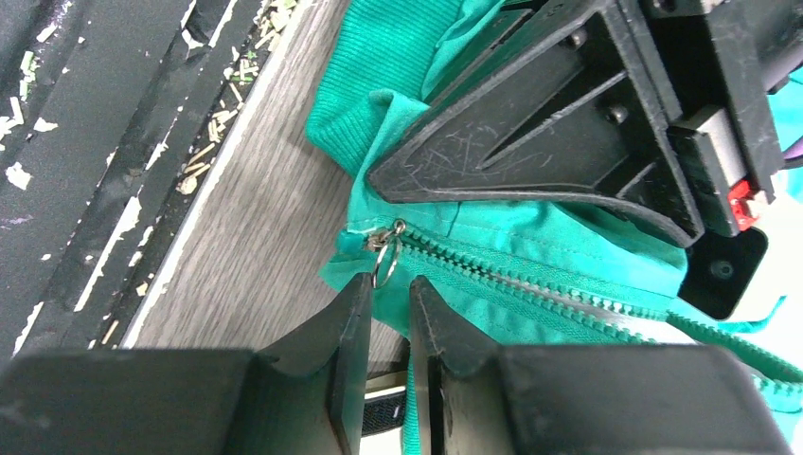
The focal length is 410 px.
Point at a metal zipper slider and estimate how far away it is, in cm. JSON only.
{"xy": [383, 237], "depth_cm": 14.1}
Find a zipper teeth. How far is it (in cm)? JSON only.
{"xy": [464, 261], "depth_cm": 13.9}
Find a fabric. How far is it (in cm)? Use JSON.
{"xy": [567, 248], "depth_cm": 13.5}
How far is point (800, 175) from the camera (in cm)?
31.3
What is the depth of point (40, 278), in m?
0.125
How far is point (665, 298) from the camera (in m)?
0.138
